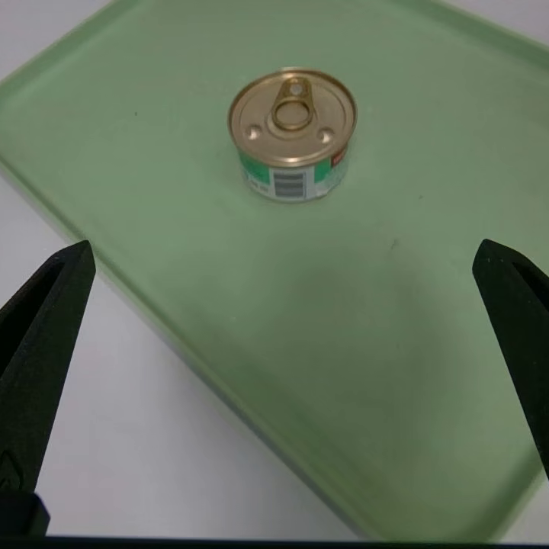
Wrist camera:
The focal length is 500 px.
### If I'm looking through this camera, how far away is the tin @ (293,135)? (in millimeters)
approximately 250 millimeters

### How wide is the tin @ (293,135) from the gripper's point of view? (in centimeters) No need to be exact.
approximately 6 centimeters

